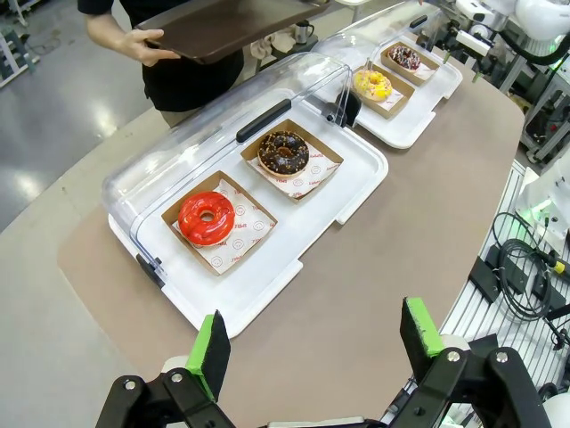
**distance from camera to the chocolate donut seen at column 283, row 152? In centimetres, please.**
57.0 cm

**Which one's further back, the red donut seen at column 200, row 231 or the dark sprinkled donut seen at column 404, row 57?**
the dark sprinkled donut

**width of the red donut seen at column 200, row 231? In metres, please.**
0.088 m

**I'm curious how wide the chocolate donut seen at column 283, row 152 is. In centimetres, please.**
9.2 cm

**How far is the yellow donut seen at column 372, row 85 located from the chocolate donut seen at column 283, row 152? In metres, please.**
0.302 m

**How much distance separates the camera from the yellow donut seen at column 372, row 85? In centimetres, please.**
68.6 cm

